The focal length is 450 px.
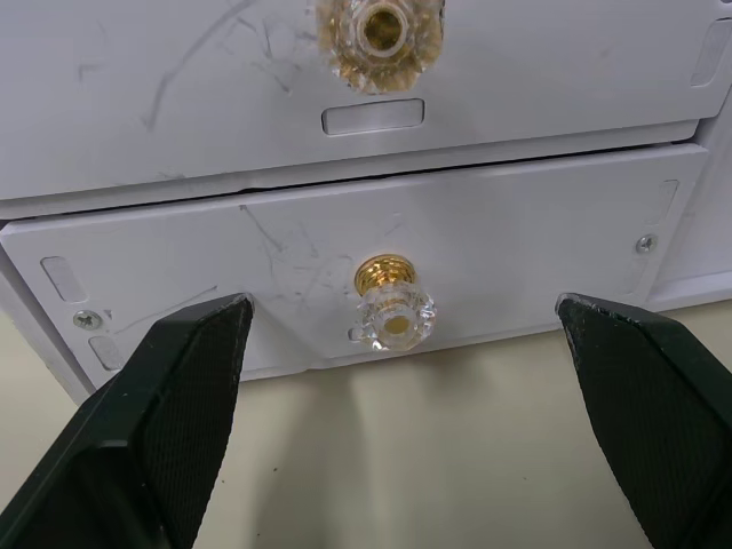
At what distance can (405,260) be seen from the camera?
0.337 feet

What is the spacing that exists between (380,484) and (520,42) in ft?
0.315

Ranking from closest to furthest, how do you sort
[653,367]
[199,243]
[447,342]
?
[653,367], [199,243], [447,342]

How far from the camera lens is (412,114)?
0.084 metres

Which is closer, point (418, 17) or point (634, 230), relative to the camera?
point (418, 17)

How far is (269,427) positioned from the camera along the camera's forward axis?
4.50 inches

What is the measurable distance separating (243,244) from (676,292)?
117 mm

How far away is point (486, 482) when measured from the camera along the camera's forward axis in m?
0.100

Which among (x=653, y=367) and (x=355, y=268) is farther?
(x=355, y=268)

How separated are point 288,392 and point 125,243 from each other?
5.6 cm

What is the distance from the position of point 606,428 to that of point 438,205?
0.053 metres

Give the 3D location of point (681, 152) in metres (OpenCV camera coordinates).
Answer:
(0.068, -0.026, 0.096)

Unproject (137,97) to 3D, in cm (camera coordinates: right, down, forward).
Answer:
(-3.9, -3.0, 7.6)

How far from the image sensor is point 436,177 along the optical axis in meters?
0.092

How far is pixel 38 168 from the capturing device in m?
0.080

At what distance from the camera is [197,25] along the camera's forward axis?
0.073 m

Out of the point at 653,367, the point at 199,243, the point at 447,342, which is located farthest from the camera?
the point at 447,342

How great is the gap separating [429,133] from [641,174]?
0.049m

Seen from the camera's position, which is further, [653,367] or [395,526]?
[395,526]

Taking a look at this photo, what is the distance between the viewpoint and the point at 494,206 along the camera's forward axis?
0.097m

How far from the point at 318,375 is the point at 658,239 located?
0.305 ft

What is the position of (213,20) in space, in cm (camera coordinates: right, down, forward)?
(-2.5, -4.1, 7.3)

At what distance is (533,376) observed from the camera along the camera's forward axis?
11.7 cm
